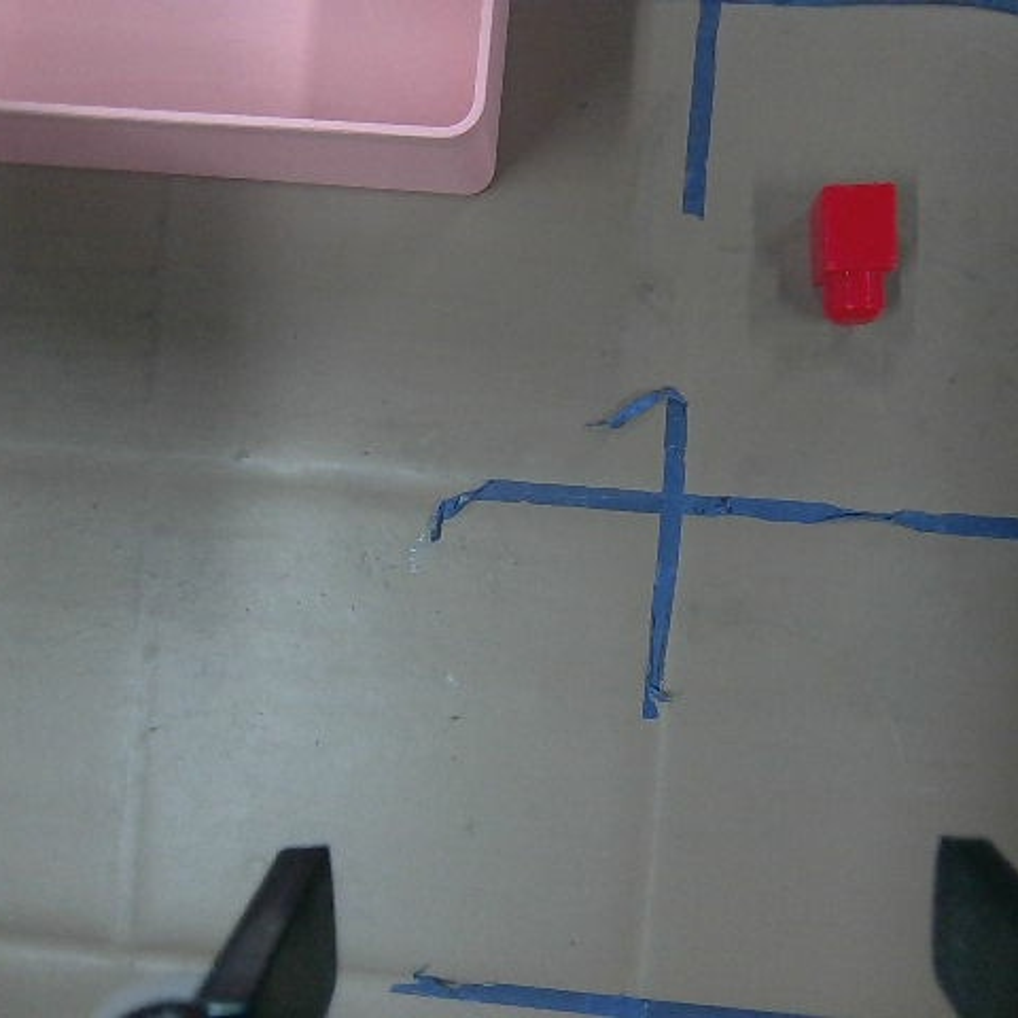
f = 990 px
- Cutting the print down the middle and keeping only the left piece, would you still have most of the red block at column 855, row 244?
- No
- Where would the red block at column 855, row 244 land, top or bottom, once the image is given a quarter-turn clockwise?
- Bottom
